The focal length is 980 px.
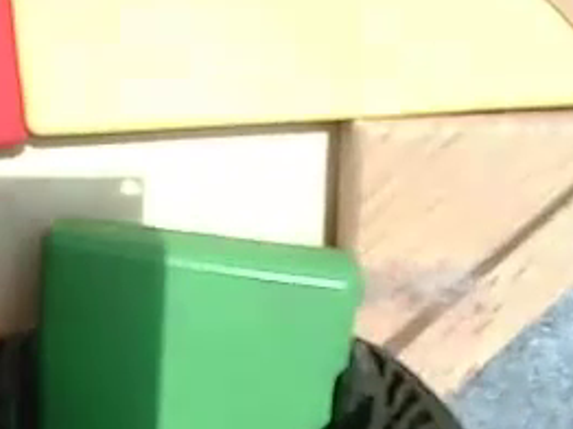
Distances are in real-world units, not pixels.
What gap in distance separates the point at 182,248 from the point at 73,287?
0.043 feet

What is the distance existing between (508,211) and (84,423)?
5.6 centimetres

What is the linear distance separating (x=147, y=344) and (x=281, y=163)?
1.10 inches

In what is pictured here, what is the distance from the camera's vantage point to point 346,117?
113mm

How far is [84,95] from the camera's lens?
0.11 m

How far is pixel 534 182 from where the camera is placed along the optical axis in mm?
119

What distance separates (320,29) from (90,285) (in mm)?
38

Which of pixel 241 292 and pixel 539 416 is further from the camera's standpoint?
pixel 539 416

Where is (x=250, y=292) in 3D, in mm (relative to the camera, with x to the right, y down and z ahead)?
(-4, 9, 109)

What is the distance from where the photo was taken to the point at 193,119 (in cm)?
11.1

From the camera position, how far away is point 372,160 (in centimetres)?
11.7

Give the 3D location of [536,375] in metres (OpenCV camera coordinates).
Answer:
(0.033, 0.022, 0.139)

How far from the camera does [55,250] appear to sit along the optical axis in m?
0.11

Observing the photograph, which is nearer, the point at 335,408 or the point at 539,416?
the point at 335,408

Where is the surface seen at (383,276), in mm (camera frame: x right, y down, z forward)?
(12, 8, 123)

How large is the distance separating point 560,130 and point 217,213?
0.135 feet

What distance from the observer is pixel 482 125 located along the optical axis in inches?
4.56

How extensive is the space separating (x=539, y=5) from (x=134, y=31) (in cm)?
4.4

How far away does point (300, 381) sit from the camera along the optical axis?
0.370 ft

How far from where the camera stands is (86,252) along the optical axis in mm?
108
